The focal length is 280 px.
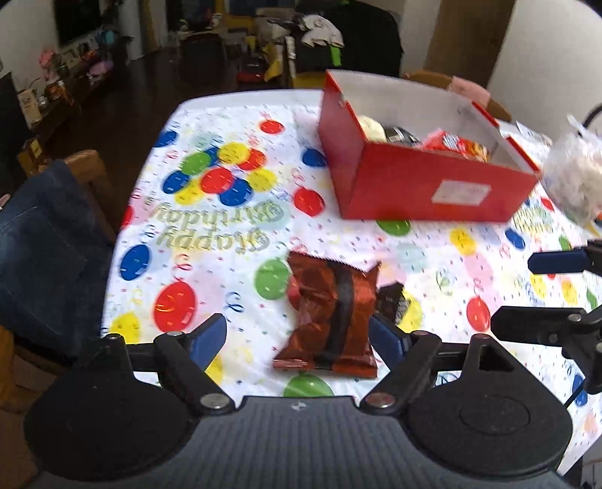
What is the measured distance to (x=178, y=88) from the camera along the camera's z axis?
2192 millimetres

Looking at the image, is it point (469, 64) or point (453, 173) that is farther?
point (469, 64)

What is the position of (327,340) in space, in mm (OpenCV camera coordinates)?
(21, 65, 194)

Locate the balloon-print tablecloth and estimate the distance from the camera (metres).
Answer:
(211, 233), 0.292 metres

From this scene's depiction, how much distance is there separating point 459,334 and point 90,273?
533 mm

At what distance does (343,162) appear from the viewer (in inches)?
11.91

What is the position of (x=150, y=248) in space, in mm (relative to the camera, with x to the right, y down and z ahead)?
(-159, -2, 274)

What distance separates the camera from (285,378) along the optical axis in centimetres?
21.1

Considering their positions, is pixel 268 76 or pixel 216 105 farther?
pixel 268 76

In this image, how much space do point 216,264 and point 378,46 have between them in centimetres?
201.5

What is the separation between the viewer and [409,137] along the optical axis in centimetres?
38.2

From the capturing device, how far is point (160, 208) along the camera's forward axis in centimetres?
30.8

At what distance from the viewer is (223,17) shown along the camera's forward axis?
2882mm

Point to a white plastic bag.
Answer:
(575,176)

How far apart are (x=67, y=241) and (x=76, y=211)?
52 mm

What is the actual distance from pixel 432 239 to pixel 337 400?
299mm

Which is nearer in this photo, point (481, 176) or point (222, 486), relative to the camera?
point (222, 486)

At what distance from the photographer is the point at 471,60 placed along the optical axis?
1743 mm

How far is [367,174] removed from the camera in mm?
261

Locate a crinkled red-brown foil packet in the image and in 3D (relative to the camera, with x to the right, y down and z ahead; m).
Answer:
[331,320], at (0.024, 0.049, 0.195)
